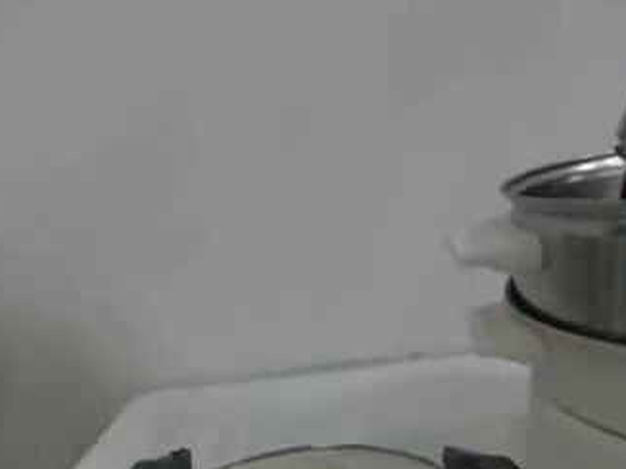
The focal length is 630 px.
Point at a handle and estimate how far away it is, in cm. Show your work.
Position in the image: (500, 246)
Opposite edges: (450, 245), (540, 245)
Size in the image = 540 - 450 = 90 px
Real size: about 5.6 cm
Depth = focal length * real size / size in the image = 630 * 5.6 / 90 = 39.2 cm
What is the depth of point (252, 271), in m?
0.744
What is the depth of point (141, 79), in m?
0.699
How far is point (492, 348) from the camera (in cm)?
40.6
